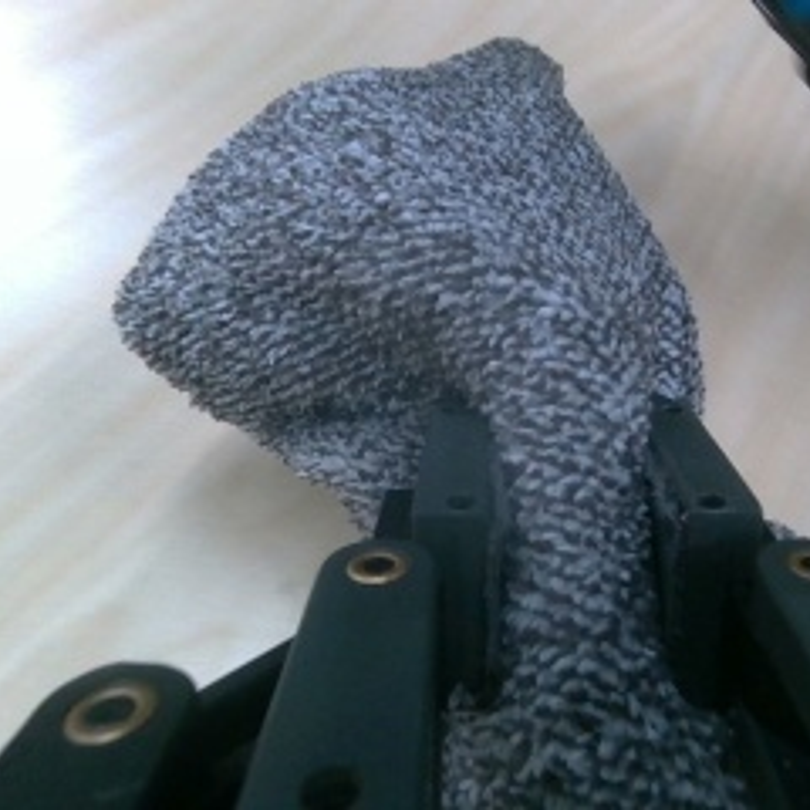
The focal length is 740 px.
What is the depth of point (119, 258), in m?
0.19
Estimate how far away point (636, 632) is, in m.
0.08
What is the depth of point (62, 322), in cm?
18.1
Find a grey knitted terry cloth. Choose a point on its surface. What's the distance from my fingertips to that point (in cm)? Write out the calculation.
Where the fingertips would meet: pixel (548, 454), depth ≈ 11.4 cm
Grey knitted terry cloth: pixel (403, 258), depth ≈ 9.0 cm
Ahead = object depth − fingertip depth = 9.0 − 11.4 = -2.4 cm
Right of the fingertips ≈ -2.0 cm
Down from the fingertips ≈ -2.6 cm
Straight-line distance = √(ahead² + right² + down²) = √((-2.4)² + (-2.0)² + (-2.6)²) = 4.1 cm
